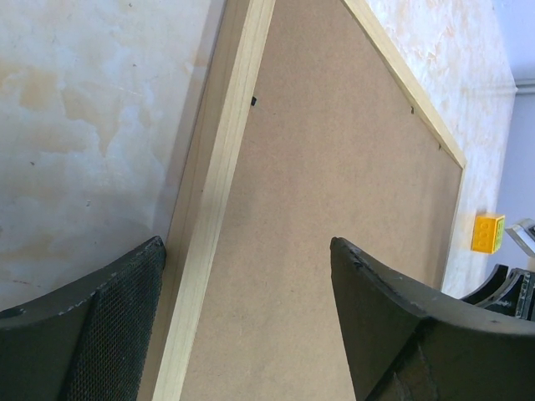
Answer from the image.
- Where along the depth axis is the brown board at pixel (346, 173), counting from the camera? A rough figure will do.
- Depth: 26 cm.
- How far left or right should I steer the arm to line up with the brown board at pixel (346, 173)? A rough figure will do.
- Looks like 7 cm right.
